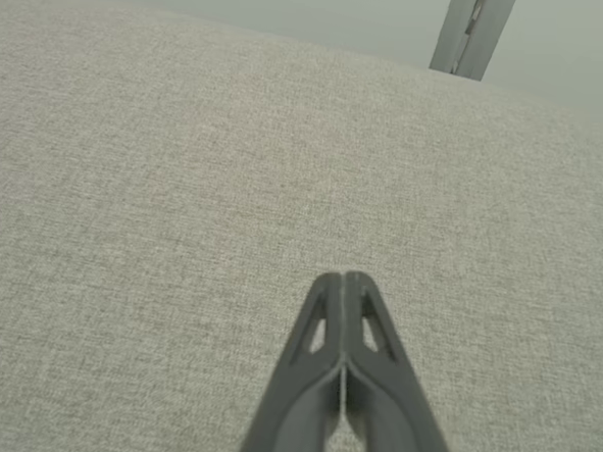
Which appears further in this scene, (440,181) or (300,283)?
(440,181)

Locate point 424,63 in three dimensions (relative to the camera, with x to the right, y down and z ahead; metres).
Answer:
(0.169, -0.221, 0.684)

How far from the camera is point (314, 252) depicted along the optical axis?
20.9cm

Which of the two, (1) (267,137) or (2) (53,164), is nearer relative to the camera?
(2) (53,164)

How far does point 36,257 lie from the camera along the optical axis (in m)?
0.189

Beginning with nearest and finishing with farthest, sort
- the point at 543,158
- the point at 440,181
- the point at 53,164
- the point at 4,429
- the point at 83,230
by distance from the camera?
the point at 4,429
the point at 83,230
the point at 53,164
the point at 440,181
the point at 543,158

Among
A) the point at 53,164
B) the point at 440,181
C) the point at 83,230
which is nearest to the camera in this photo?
the point at 83,230

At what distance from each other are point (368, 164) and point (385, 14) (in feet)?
1.524

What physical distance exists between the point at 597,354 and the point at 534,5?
0.574m

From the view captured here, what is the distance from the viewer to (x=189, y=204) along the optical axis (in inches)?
8.65

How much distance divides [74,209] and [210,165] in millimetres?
63

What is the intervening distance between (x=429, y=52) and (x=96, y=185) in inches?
22.32

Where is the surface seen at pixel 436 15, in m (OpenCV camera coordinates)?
(0.174, -0.270, 0.647)

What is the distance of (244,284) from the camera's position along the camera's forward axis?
19.2 cm

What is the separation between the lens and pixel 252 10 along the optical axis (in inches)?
26.23

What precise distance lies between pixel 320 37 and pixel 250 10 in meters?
0.097

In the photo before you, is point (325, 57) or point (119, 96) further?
point (325, 57)

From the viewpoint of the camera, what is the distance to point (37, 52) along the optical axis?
0.303 meters

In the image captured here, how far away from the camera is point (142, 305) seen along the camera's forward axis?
0.179 m

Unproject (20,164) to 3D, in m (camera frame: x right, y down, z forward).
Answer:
(-0.122, -0.027, 0.224)

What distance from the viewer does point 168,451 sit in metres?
0.145

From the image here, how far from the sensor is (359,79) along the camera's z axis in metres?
0.348

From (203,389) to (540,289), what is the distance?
0.149m
